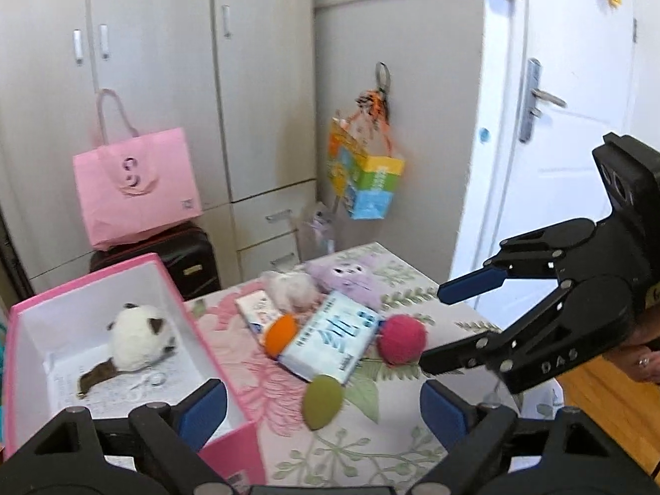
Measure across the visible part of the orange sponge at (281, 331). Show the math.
Physical span ≈ 5.1 cm
Edges: (265, 351), (294, 318)
Span in the image = √((294 - 265)² + (351 - 318)²) = 44 px
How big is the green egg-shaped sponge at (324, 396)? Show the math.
Physical span ≈ 5.3 cm
Edges: (306, 424), (336, 379)
Span in the image = √((336 - 306)² + (424 - 379)²) = 54 px
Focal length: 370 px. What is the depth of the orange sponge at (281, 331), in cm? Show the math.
Depth = focal length · physical span / span in the image = 370 · 5.1 / 44 = 42.9 cm
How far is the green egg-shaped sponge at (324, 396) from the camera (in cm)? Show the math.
Depth = focal length · physical span / span in the image = 370 · 5.3 / 54 = 36.3 cm
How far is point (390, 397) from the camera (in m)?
0.39
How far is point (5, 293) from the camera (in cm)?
91.7
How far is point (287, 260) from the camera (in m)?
1.44
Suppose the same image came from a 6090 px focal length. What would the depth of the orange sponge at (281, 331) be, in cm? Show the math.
Depth = focal length · physical span / span in the image = 6090 · 5.1 / 44 = 705.9 cm
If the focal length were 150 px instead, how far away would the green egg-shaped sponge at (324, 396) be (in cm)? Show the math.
Depth = focal length · physical span / span in the image = 150 · 5.3 / 54 = 14.7 cm
